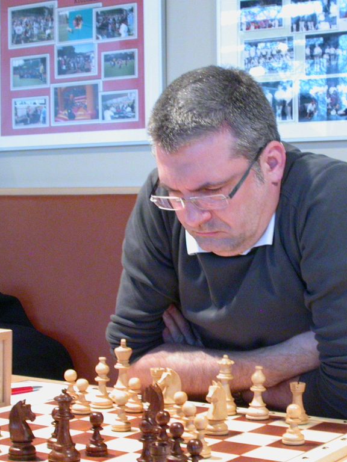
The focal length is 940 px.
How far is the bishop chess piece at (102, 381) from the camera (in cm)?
135.3
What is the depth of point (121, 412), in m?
1.22
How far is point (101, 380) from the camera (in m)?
1.34
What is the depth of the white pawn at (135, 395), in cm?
132.3
